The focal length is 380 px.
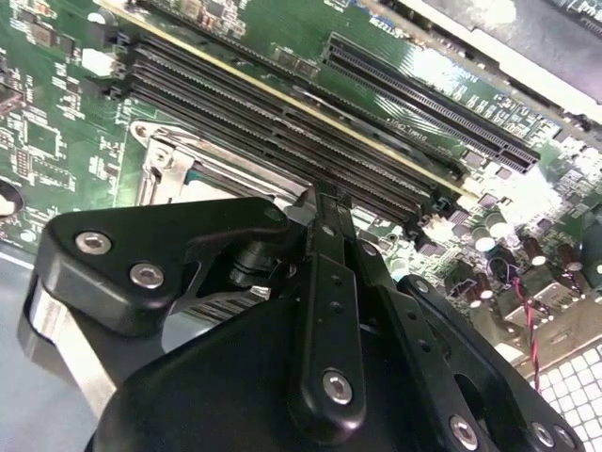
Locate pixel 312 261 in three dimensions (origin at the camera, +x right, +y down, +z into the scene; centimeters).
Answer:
(0.3, 0.9, 9.5)

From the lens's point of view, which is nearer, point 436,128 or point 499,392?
point 499,392

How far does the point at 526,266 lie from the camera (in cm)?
18.1

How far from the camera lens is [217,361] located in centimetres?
6.5

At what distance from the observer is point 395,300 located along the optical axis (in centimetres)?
9.5

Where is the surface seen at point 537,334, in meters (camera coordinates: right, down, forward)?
(0.117, 0.054, 0.181)

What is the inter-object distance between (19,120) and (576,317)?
0.271 meters

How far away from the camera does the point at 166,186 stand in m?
0.175

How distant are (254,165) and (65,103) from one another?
0.088 m

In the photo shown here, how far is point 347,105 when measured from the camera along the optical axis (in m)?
0.146

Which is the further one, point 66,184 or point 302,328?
point 66,184

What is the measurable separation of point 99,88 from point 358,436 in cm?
14.1

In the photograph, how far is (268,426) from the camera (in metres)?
0.059

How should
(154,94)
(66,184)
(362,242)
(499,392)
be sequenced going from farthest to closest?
(66,184), (154,94), (362,242), (499,392)

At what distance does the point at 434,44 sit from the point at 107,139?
0.154m

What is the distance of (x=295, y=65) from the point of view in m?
0.140

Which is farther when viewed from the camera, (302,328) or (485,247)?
(485,247)

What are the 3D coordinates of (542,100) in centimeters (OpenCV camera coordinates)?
(4.7, -2.4, 7.2)

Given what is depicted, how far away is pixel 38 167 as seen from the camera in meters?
0.187

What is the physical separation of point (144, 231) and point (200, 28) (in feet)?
0.304

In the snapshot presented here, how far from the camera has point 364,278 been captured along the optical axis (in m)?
0.108

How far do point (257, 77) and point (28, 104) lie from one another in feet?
0.360

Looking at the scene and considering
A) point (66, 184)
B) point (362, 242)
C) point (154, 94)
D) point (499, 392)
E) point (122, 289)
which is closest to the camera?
point (122, 289)
